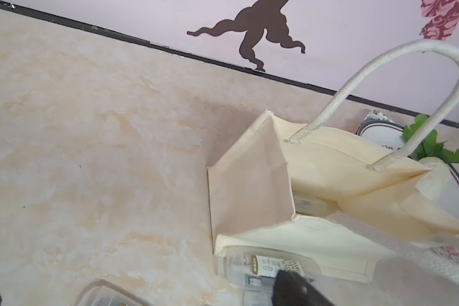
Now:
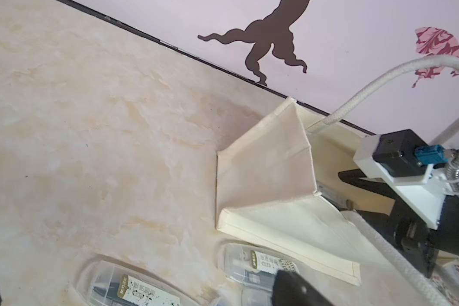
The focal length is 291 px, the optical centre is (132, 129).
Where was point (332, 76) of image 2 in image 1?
[332, 53]
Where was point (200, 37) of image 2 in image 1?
[189, 32]
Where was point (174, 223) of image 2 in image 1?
[172, 233]
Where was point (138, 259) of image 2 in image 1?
[137, 274]
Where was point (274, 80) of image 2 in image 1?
[272, 64]
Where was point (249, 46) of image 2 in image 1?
[241, 34]
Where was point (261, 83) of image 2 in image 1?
[259, 70]
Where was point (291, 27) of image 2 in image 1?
[282, 10]
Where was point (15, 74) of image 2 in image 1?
[6, 104]
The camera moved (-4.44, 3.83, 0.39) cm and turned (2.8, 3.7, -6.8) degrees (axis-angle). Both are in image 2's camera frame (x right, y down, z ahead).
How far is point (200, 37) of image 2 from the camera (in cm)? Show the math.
Match in image 1: (189, 32)
Lens distortion: small, but non-square pixels can throw off triangulation
Estimated depth ≈ 61.3 cm
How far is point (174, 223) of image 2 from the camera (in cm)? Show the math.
Match in image 1: (172, 233)
Lens distortion: small, but non-square pixels can throw off triangulation
Estimated depth ≈ 38.1 cm
